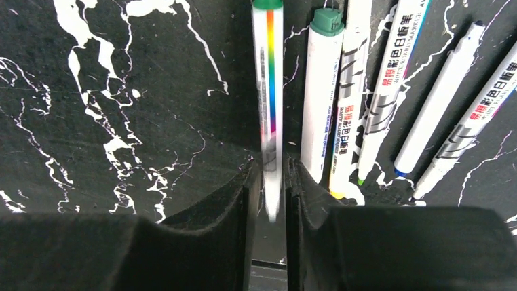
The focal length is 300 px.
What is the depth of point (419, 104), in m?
0.139
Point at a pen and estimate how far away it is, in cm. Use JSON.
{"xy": [460, 58], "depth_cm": 11.7}
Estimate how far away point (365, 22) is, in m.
0.107
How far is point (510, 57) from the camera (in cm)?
11.7
